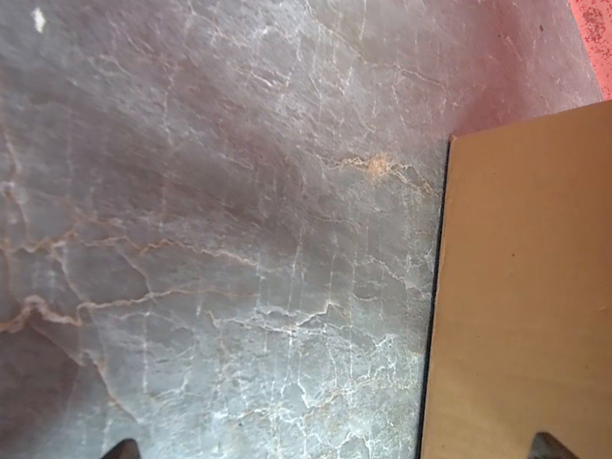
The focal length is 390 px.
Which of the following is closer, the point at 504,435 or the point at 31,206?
the point at 31,206

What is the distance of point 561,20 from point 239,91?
0.431 m

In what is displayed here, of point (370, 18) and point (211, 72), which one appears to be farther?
point (370, 18)

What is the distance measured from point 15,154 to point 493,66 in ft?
1.007

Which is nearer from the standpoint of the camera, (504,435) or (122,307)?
(122,307)

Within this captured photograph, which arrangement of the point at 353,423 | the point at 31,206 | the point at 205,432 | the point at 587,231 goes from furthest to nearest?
the point at 353,423 > the point at 587,231 > the point at 205,432 > the point at 31,206

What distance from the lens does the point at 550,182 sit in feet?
0.577

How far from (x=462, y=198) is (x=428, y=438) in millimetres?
124

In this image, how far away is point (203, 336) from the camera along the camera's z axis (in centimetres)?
13.7

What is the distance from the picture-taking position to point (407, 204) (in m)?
0.215

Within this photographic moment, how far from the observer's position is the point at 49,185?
0.112m

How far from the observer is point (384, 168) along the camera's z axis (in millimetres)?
204

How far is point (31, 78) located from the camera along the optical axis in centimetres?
11.1

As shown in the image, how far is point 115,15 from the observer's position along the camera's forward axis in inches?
4.91

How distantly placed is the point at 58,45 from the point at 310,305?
118mm

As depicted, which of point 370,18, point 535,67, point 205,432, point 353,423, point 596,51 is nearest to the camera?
point 205,432

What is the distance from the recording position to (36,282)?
0.109 m

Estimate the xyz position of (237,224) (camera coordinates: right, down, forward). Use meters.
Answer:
(-0.025, -0.002, 0.147)

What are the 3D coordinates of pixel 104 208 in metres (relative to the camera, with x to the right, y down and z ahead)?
(-0.059, -0.006, 0.120)

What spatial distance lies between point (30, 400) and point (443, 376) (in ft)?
0.575

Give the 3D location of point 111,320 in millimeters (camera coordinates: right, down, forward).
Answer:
(-57, 25, 120)

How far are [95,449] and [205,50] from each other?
0.124 metres

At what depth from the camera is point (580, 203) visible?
0.163 m
